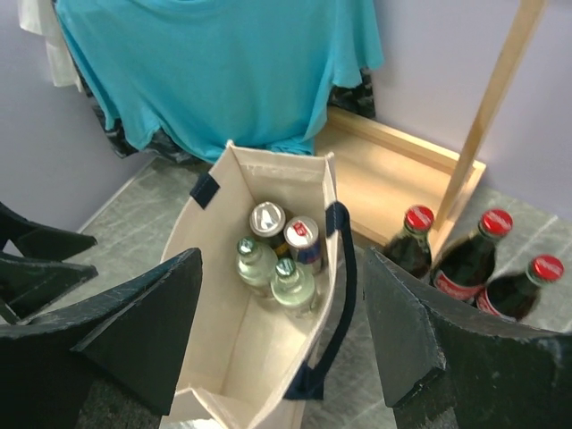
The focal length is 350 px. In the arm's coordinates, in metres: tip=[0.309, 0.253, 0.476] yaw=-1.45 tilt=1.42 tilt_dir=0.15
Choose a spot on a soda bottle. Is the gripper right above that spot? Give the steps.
Soda bottle: at (511, 295)
Going straight down, the gripper lands at: (329, 360)
Error right in the picture ≈ 0.209 m
Error up in the picture ≈ 0.065 m
Picture right, in the arm's axes = (cos(yaw), sin(yaw)) = (cos(-1.45), sin(-1.45)) = (0.121, -0.993)
Picture up, in the arm's axes = (-sin(yaw), cos(yaw)) = (0.993, 0.121)
Move = error right * picture right + error up * picture up = 0.209 * (0.121, -0.993) + 0.065 * (0.993, 0.121) = (0.090, -0.200) m
Goal = tip + move = (0.309, 0.253) + (0.090, -0.200) = (0.399, 0.053) m
Length of the move = sqrt(0.090^2 + (-0.200)^2) = 0.219 m
Lined up (within 0.02 m)? 0.219 >= 0.02, so no
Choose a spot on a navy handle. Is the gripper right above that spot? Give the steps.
Navy handle: at (307, 386)
Going straight down, the gripper lands at: (329, 360)
Error right in the picture ≈ -0.021 m
Error up in the picture ≈ -0.030 m
Picture right, in the arm's axes = (cos(yaw), sin(yaw)) = (cos(-1.45), sin(-1.45)) = (0.121, -0.993)
Picture up, in the arm's axes = (-sin(yaw), cos(yaw)) = (0.993, 0.121)
Move = error right * picture right + error up * picture up = -0.021 * (0.121, -0.993) + (-0.030) * (0.993, 0.121) = (-0.032, 0.017) m
Goal = tip + move = (0.309, 0.253) + (-0.032, 0.017) = (0.277, 0.270) m
Length of the move = sqrt((-0.032)^2 + 0.017^2) = 0.036 m
Lined up (within 0.02 m)? 0.036 >= 0.02, so no
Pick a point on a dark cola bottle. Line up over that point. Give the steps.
Dark cola bottle: at (407, 249)
Going straight down, the gripper lands at: (329, 360)
Error right in the picture ≈ 0.097 m
Error up in the picture ≈ 0.111 m
Picture right, in the arm's axes = (cos(yaw), sin(yaw)) = (cos(-1.45), sin(-1.45)) = (0.121, -0.993)
Picture up, in the arm's axes = (-sin(yaw), cos(yaw)) = (0.993, 0.121)
Move = error right * picture right + error up * picture up = 0.097 * (0.121, -0.993) + 0.111 * (0.993, 0.121) = (0.122, -0.083) m
Goal = tip + move = (0.309, 0.253) + (0.122, -0.083) = (0.431, 0.170) m
Length of the move = sqrt(0.122^2 + (-0.083)^2) = 0.148 m
Already lined up (within 0.02 m)? 0.148 >= 0.02, so no
